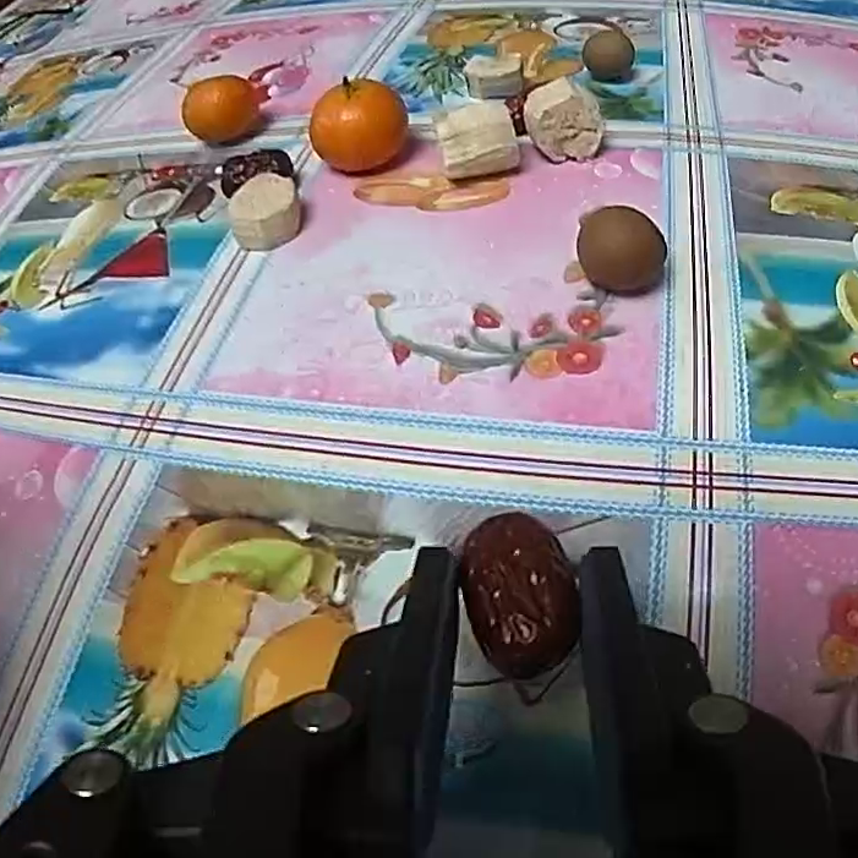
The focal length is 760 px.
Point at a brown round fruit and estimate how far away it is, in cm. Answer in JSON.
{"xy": [618, 247], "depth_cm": 19.8}
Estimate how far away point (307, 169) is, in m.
0.266
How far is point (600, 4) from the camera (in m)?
0.367
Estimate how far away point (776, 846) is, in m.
0.054
